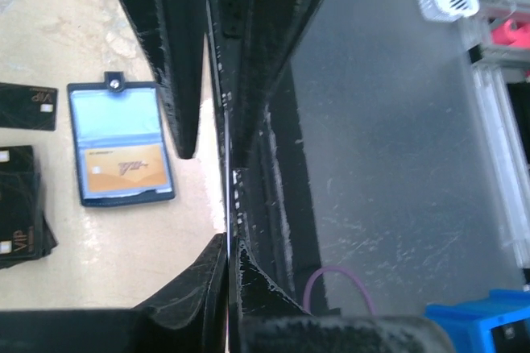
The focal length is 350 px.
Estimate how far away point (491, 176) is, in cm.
62.3
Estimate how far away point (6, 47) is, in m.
0.398
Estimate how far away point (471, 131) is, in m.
0.628
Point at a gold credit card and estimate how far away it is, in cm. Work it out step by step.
Position in the image: (128, 167)
Opposite edges: (86, 171), (164, 164)
Span in the image = √((164 - 86)² + (171 - 164)²) = 78 px
True span ≈ 8.6 cm
Distance from the camera = focal length × true span / span in the image = 350 × 8.6 / 78 = 38.6 cm
